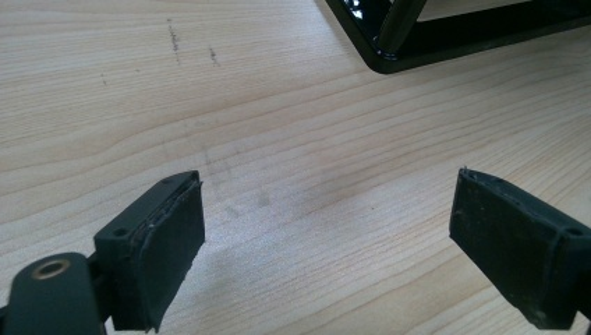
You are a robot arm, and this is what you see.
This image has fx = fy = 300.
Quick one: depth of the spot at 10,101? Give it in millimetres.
159mm.

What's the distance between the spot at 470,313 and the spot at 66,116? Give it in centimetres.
22.5cm.

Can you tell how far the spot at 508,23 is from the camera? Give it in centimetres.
22.5cm.

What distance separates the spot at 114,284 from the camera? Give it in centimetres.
6.3cm.

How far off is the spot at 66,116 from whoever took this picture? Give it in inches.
6.3in.

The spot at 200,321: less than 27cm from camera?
Yes.

